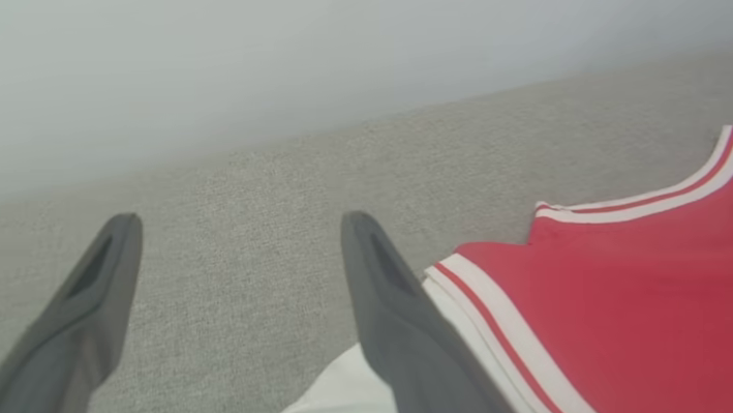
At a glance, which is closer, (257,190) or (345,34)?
(257,190)

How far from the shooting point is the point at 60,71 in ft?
1.333

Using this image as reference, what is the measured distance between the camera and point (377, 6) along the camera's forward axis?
476mm

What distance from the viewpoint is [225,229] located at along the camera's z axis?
11.34 inches

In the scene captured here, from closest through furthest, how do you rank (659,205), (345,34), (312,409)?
(312,409) < (659,205) < (345,34)

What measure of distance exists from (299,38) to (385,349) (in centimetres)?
43.2

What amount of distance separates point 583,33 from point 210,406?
54.2cm

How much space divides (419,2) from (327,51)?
0.096 metres

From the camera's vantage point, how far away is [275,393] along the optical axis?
20.9 cm

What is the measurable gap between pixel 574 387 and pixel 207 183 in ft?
0.765

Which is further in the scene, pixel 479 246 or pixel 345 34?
pixel 345 34

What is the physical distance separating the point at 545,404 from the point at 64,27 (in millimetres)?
433

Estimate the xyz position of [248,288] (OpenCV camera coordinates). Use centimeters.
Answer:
(-6.0, 4.2, 25.1)

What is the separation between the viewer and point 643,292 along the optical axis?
0.800 ft

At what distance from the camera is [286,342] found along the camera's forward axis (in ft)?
0.746

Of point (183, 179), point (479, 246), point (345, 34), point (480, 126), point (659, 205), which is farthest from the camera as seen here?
point (345, 34)

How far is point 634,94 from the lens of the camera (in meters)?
0.398

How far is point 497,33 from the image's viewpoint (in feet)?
1.776

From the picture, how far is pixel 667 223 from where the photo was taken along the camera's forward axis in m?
0.282

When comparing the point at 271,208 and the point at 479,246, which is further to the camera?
the point at 271,208

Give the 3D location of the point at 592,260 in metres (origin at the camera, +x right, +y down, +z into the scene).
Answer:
(0.101, 0.024, 0.255)

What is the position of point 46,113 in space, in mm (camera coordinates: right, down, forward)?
(-299, -88, 423)

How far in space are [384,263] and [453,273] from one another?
0.541 ft
